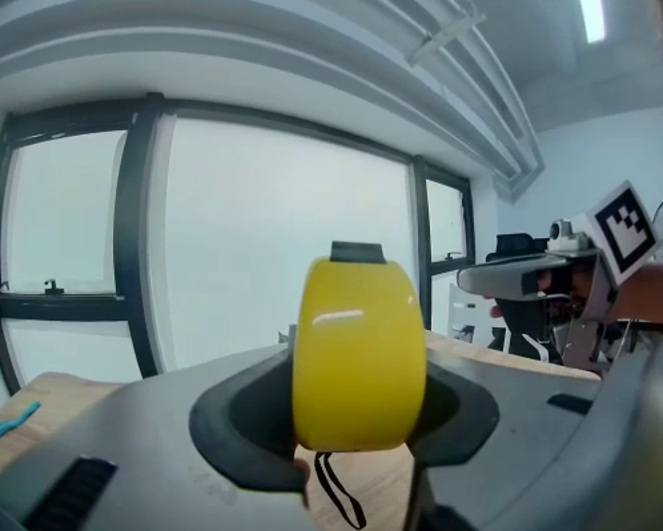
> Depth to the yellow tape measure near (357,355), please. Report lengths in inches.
2.6 in
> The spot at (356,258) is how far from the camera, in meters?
0.086 m
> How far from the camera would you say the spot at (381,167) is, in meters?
1.249 m
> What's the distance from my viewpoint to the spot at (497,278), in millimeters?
149 mm
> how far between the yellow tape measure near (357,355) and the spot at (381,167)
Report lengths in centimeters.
141.6 cm
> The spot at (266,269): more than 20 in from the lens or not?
yes
